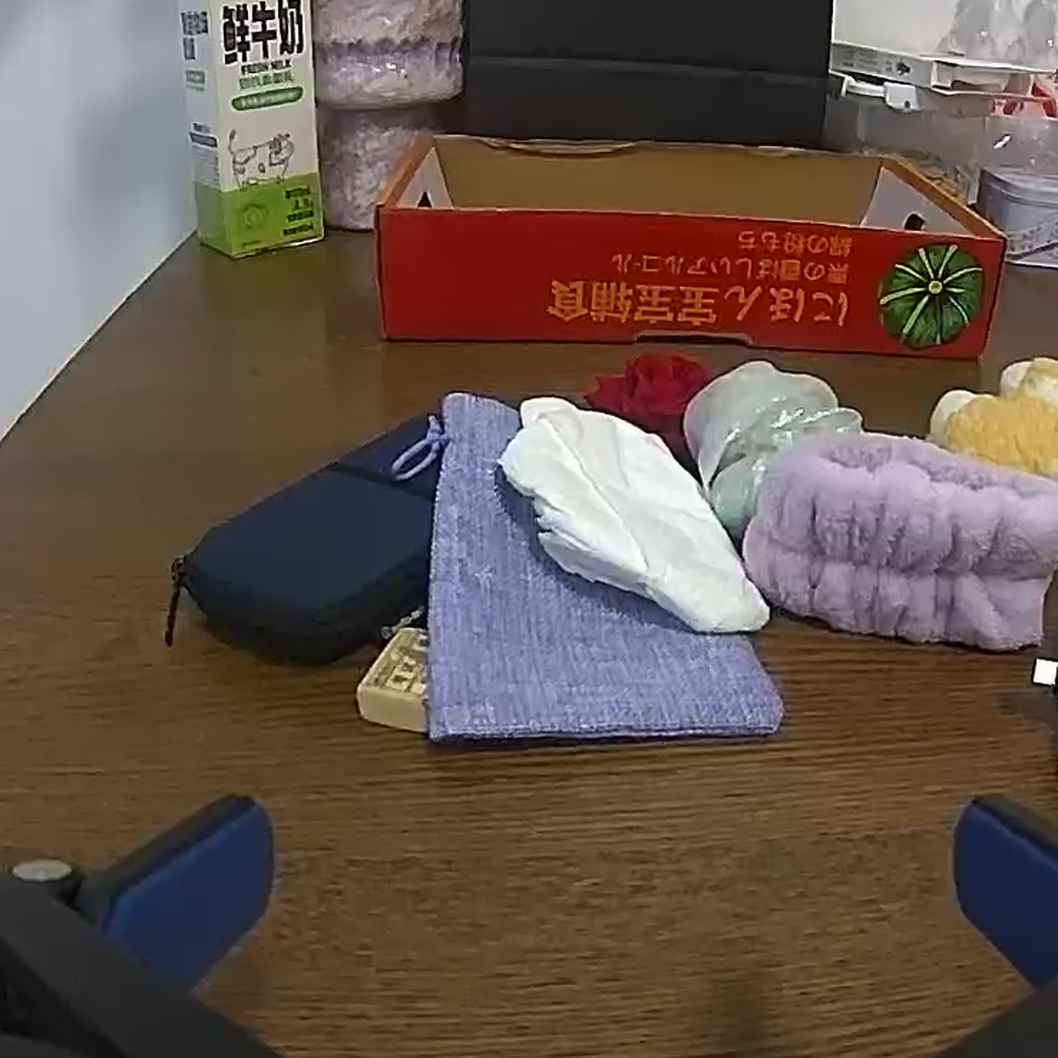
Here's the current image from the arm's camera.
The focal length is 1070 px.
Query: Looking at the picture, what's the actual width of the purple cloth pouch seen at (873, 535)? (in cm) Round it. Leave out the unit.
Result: 6
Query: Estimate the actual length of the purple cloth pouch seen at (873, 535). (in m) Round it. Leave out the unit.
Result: 0.10
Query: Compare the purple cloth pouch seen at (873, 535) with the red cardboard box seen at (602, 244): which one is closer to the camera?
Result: purple cloth pouch
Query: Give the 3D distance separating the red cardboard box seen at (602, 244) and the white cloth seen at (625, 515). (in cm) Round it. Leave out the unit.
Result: 23
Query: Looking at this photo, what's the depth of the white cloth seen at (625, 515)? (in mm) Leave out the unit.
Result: 337
